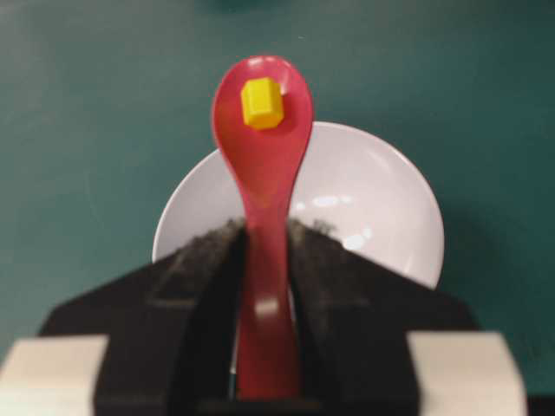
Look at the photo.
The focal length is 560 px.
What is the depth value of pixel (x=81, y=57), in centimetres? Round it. Looks like 49 centimetres.
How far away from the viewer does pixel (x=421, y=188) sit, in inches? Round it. I'd say 12 inches.
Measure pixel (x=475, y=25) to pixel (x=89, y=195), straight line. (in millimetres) I get 326 millimetres.
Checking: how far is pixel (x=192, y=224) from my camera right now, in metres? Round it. About 0.34 metres.
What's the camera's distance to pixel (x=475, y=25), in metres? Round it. Somewhere near 0.44 metres.
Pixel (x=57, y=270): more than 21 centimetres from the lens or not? yes
